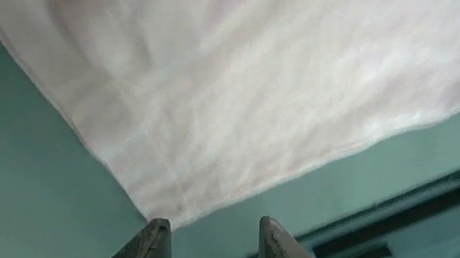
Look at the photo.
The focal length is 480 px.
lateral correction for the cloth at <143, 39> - Left.
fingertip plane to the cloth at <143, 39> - 5.6 cm.
